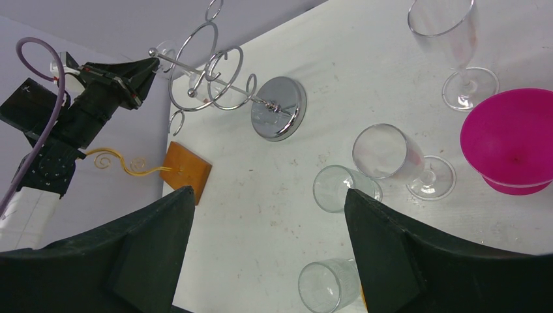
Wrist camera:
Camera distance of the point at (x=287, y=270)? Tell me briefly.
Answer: Approximately 553 millimeters.
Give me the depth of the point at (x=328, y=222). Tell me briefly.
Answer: Close to 516 millimeters.
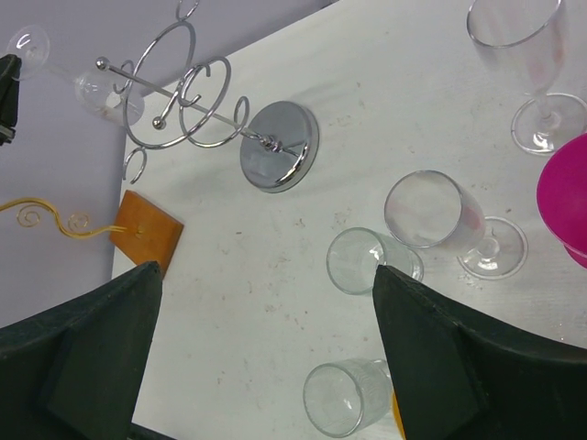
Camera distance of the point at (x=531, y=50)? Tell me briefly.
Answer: Approximately 262 millimeters.
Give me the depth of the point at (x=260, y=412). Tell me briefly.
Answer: Close to 572 millimeters.
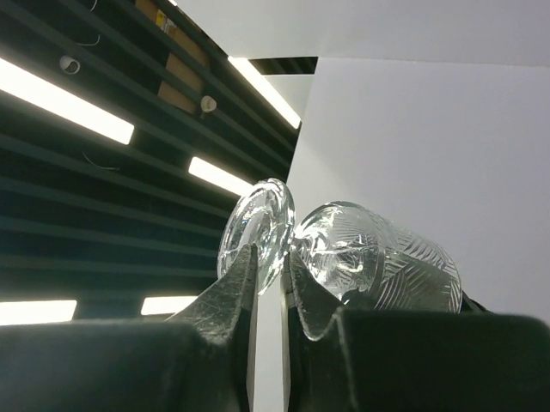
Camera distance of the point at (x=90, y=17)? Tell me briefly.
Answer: Approximately 1553 millimeters.
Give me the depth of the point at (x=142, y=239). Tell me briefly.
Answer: Close to 2047 millimeters.
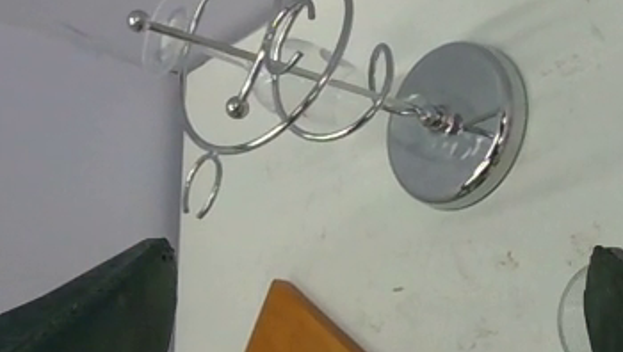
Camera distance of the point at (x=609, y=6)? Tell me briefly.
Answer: Approximately 568 millimeters.
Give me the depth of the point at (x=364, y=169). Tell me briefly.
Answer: Close to 760 millimeters.
